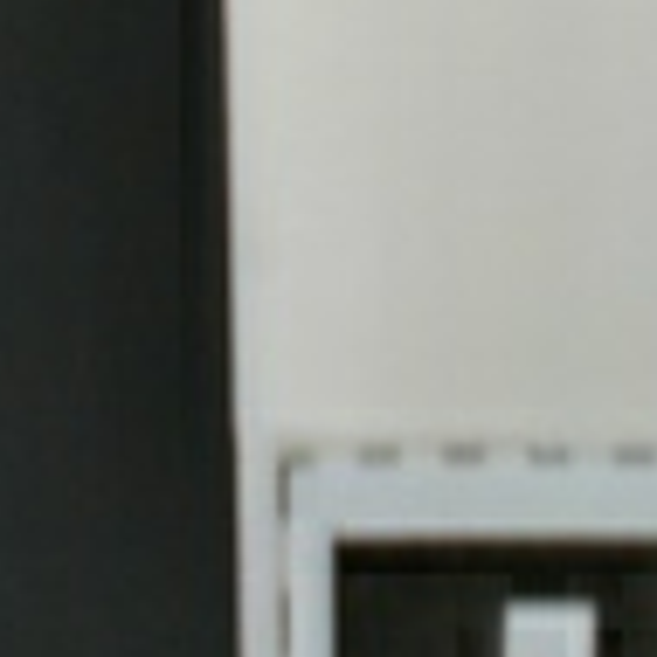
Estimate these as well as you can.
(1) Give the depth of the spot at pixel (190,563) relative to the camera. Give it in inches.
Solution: 3.8
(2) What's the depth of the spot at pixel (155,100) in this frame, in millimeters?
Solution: 91
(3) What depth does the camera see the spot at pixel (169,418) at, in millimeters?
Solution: 95
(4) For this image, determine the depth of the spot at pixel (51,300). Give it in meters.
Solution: 0.094
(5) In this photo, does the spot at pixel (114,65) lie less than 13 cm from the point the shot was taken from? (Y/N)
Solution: Y.
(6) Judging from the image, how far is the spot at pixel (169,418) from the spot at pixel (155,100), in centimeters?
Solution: 1.6
